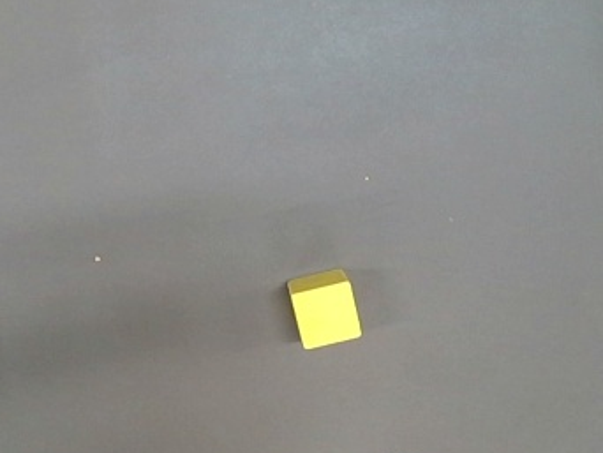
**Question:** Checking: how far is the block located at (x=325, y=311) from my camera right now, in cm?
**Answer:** 56.3

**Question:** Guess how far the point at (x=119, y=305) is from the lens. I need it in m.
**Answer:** 0.597

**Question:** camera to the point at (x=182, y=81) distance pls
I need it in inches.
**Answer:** 22.3

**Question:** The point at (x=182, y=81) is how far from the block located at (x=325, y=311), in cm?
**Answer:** 22.5

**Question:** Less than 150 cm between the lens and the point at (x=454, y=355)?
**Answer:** Yes.

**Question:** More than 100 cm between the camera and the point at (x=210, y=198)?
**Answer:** No.

